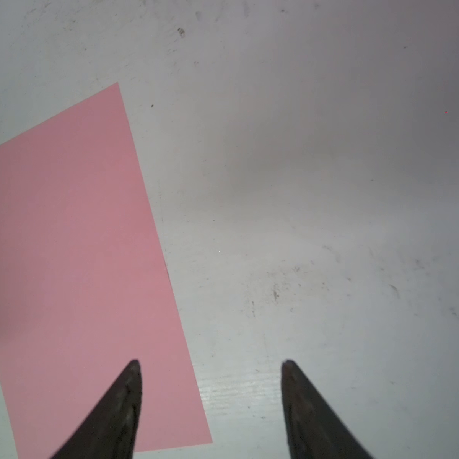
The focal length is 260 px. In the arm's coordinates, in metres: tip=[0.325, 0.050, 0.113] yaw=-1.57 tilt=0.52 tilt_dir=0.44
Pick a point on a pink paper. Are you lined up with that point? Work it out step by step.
Pink paper: at (75, 269)
Where the gripper would land: (242, 297)
Offset right in the picture ~ -0.156 m
Offset up in the picture ~ 0.014 m
Picture right, in the arm's axes = (cos(yaw), sin(yaw)) = (cos(-1.57), sin(-1.57)) = (0.001, -1.000)
Picture up, in the arm's axes = (-sin(yaw), cos(yaw)) = (1.000, 0.001)
Move = offset right * picture right + offset up * picture up = -0.156 * (0.001, -1.000) + 0.014 * (1.000, 0.001) = (0.014, 0.156) m
New position = tip + move = (0.325, 0.050) + (0.014, 0.156) = (0.339, 0.206) m
Length of the move = sqrt(0.014**2 + 0.156**2) = 0.157 m
Lined up (within 0.02 m)? 0.157 >= 0.02, so no
